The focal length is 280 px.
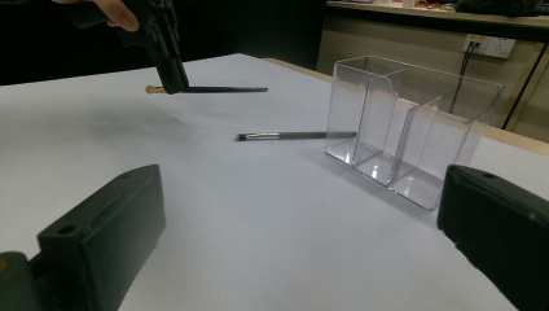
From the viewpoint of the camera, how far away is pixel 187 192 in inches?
10.03

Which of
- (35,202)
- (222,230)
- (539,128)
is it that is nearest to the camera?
(222,230)

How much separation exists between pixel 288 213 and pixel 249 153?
103 mm

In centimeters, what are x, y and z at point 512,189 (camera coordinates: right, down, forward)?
(5.9, 0.9, 7.0)

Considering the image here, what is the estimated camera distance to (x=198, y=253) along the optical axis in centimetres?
19.8

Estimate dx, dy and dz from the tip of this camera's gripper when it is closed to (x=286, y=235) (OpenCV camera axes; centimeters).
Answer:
(0.1, 5.5, 10.2)

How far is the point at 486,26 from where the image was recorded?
887 mm

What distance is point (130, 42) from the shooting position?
0.970ft

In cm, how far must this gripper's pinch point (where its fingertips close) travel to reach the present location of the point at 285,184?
15.7

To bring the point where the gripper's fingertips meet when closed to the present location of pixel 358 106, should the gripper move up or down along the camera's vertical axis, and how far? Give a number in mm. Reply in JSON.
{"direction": "up", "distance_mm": 51}

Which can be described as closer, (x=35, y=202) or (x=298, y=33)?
(x=35, y=202)

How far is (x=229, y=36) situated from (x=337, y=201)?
954mm

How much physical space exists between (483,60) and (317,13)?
0.764m

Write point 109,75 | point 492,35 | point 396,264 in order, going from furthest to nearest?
point 492,35
point 109,75
point 396,264

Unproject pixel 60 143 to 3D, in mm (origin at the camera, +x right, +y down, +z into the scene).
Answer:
(-247, -14, 323)

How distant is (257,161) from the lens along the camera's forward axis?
30.2cm

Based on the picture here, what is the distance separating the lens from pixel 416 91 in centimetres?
26.8

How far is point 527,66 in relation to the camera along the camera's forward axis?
3.693 ft

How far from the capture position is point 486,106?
225 mm

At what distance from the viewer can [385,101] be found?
0.237 metres

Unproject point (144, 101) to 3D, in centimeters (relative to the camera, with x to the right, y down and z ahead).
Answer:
(-20.2, -8.3, 43.8)

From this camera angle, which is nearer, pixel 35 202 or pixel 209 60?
pixel 35 202

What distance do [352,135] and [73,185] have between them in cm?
26.9

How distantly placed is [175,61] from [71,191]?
0.575ft

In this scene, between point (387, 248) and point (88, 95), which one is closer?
point (387, 248)

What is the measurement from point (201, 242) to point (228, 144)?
0.480 ft

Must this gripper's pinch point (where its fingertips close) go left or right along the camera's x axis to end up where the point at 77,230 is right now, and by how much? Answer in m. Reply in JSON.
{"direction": "left", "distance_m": 0.047}
